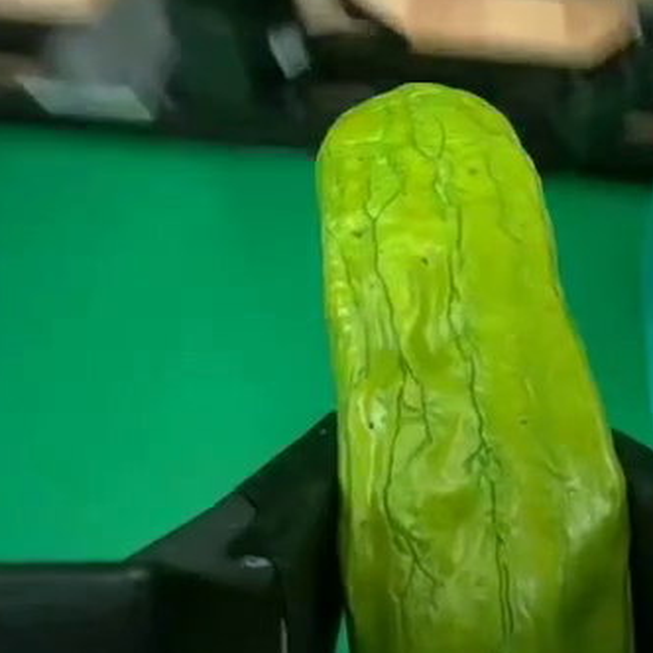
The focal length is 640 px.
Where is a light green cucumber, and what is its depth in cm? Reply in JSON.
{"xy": [465, 384], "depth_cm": 7.9}
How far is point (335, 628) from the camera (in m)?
0.07
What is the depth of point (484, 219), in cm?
9.4
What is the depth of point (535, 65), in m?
0.30
